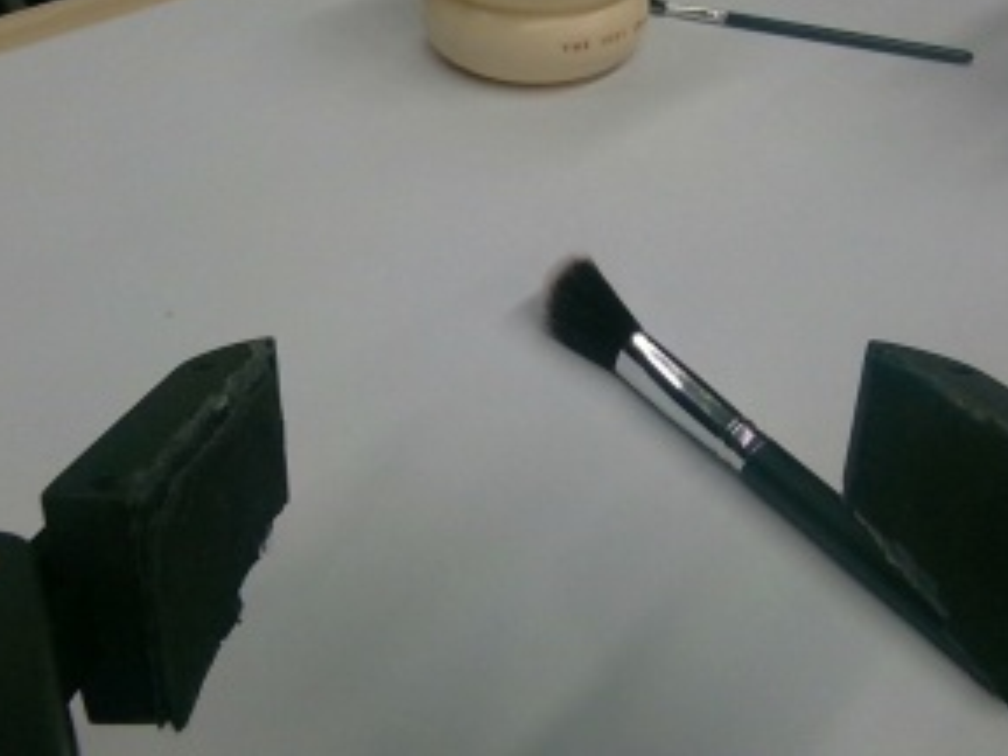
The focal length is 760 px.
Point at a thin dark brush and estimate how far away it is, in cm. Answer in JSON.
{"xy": [589, 320], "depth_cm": 22.3}
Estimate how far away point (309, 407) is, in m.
0.213
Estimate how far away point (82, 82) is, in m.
0.332
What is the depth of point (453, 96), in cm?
32.5
